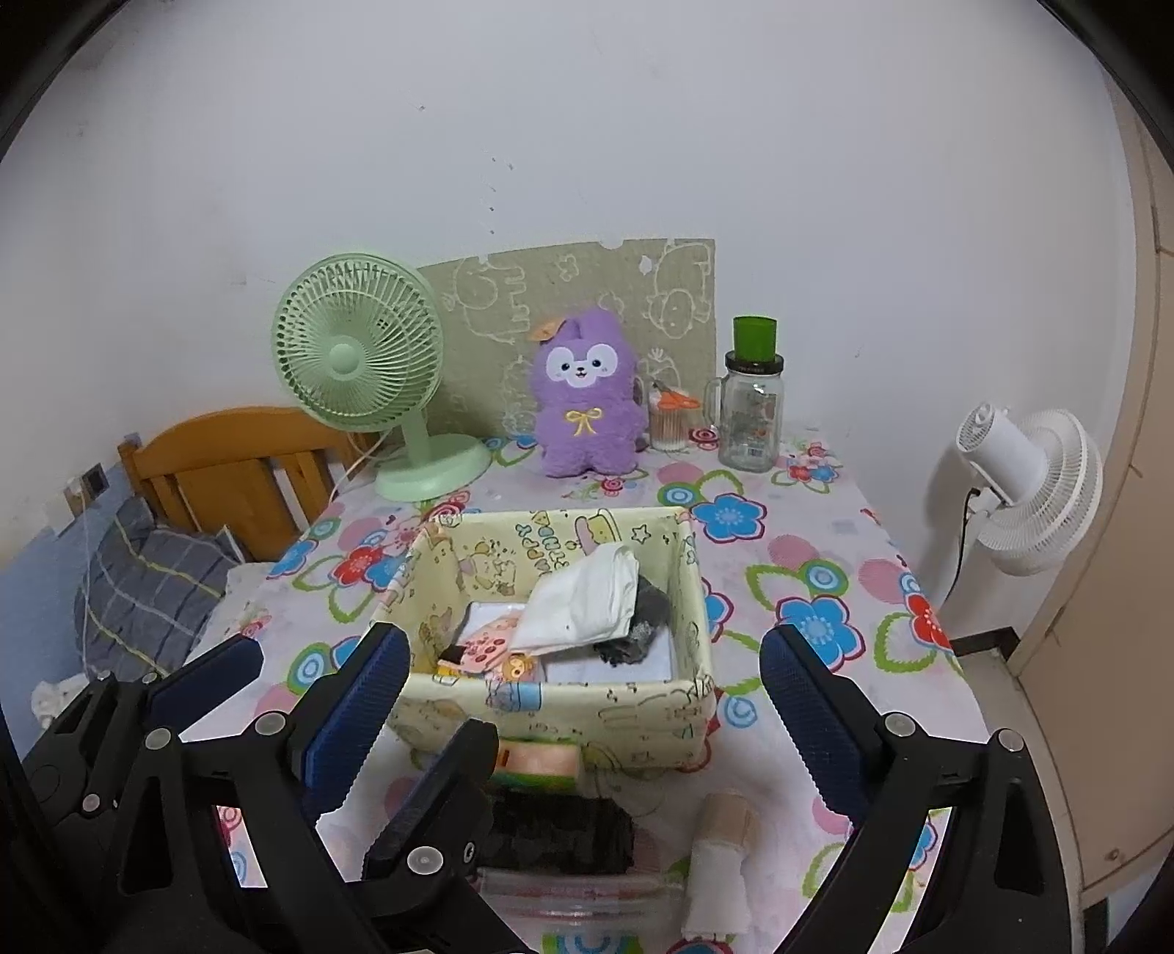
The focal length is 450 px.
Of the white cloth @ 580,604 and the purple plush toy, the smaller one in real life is the white cloth.
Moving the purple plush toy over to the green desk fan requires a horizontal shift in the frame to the left.
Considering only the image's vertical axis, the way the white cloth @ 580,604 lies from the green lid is down.
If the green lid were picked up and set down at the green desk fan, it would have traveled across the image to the left.
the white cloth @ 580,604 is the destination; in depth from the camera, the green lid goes closer
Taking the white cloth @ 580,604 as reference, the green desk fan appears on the left side in the photo.
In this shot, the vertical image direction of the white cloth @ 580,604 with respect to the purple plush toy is down.
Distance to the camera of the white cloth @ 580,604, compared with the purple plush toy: closer.
